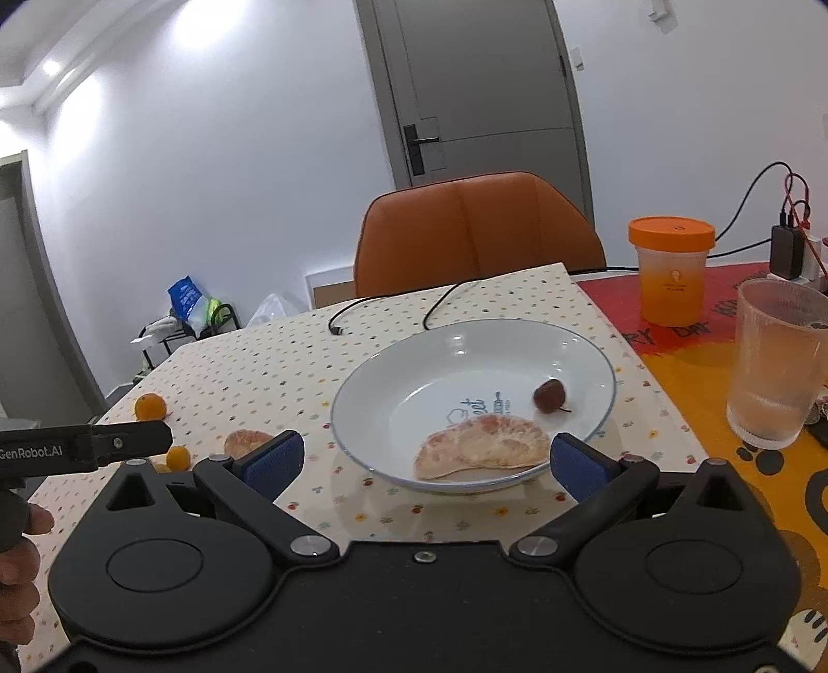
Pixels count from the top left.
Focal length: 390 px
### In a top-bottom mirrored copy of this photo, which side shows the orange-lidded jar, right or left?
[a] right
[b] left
a

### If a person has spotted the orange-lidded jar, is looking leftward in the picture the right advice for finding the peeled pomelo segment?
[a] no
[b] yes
b

